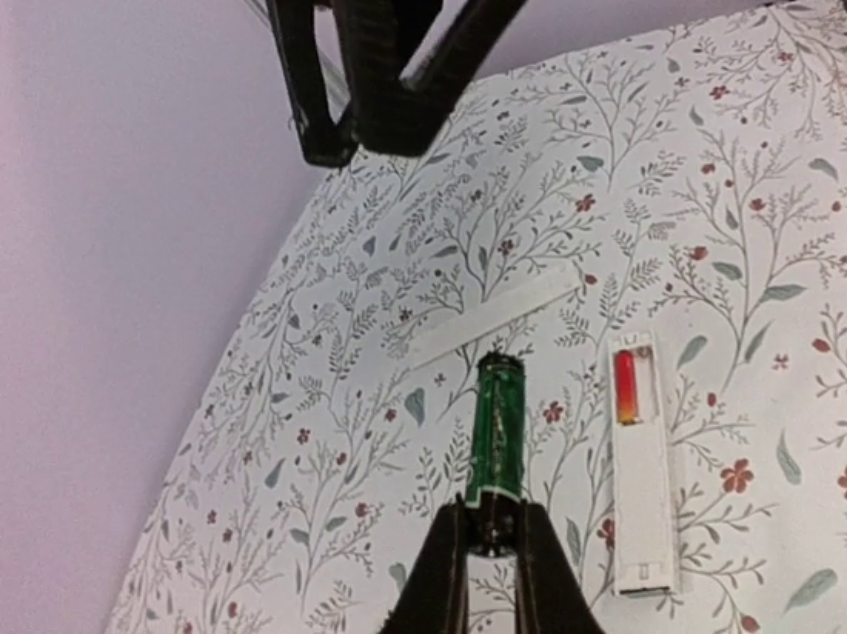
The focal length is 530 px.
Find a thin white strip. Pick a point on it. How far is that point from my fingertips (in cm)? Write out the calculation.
Where the fingertips would meet: at (490, 524), depth ≈ 9.4 cm
Thin white strip: at (556, 280), depth ≈ 38.6 cm
Forward = object depth - fingertip depth = 38.6 - 9.4 = 29.2 cm
Right of the fingertips ≈ 5.0 cm
Down from the fingertips ≈ -3.5 cm
Total distance = √(forward² + right² + down²) = √(29.2² + 5.0² + (-3.5)²) = 29.8 cm
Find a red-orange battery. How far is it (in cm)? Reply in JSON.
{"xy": [624, 371], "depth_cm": 28.7}
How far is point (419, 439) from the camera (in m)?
0.360
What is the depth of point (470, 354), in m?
0.387
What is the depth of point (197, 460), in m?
0.486
